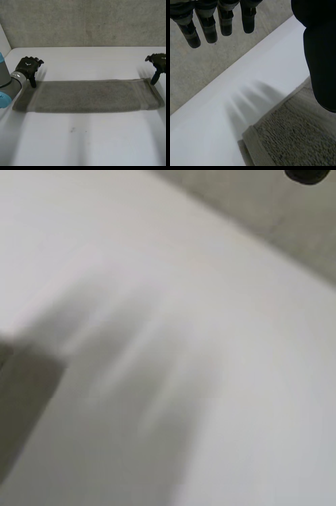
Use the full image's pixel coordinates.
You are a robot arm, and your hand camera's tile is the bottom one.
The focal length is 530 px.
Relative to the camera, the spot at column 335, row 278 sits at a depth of 0.56 m.
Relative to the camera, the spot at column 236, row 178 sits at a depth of 0.54 m.
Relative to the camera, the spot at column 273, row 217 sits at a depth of 0.55 m.
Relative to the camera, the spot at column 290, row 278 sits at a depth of 0.51 m.
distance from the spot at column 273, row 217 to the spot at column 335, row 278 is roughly 0.09 m
